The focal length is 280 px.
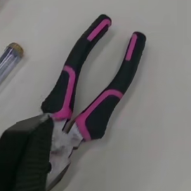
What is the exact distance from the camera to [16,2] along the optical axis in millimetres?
233

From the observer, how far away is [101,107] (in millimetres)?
200

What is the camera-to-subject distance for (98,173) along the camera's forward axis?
0.643 ft

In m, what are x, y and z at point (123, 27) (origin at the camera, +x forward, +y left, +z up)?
(0.232, -0.024, 0.058)

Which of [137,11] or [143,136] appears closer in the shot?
[143,136]

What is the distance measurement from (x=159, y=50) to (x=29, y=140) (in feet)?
0.579

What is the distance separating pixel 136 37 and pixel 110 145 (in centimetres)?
8.6

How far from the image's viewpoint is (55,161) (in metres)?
0.193

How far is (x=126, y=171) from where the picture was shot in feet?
0.649

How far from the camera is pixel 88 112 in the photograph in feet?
0.645

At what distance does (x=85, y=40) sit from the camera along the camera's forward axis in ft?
0.689

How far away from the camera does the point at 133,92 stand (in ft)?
0.704

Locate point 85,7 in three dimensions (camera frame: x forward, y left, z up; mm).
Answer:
(235, 8, 75)

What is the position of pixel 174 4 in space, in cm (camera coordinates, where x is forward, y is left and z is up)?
(24.6, -7.2, 8.2)

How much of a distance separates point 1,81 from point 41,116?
125mm

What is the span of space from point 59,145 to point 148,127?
68mm

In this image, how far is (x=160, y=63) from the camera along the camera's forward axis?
8.83 inches

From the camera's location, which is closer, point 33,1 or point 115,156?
point 115,156

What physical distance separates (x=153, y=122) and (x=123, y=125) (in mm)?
24

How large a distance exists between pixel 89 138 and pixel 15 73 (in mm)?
76
